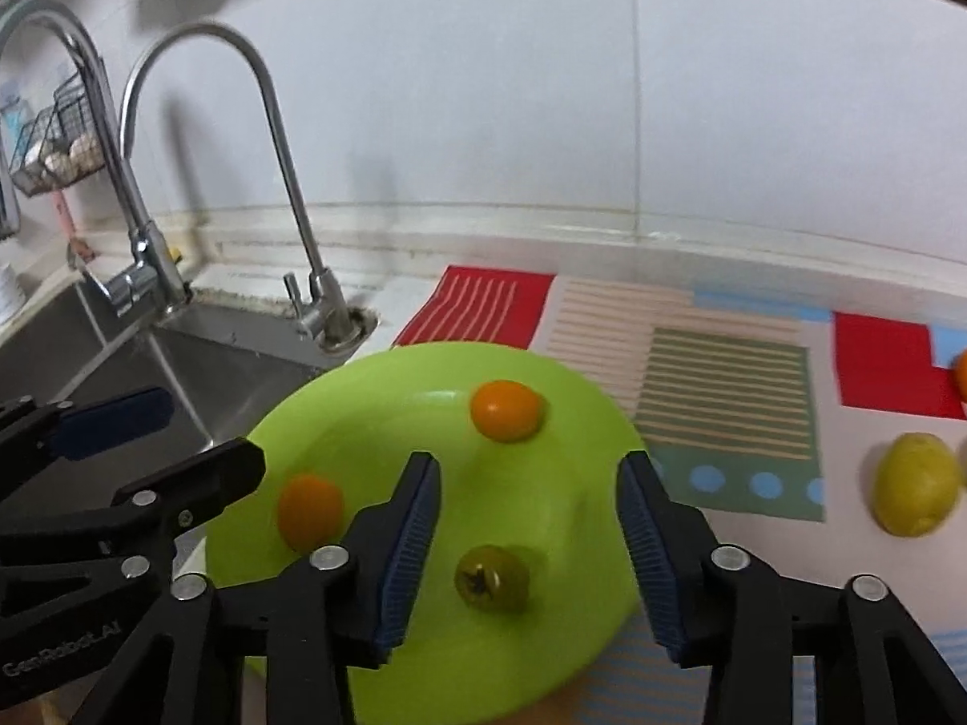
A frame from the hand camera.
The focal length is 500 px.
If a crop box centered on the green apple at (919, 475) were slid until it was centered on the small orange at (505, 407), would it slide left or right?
left
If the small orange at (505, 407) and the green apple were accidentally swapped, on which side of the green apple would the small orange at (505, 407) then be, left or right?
right
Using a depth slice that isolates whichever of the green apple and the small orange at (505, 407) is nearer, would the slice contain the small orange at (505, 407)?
no
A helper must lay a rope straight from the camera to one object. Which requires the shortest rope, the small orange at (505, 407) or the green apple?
the green apple
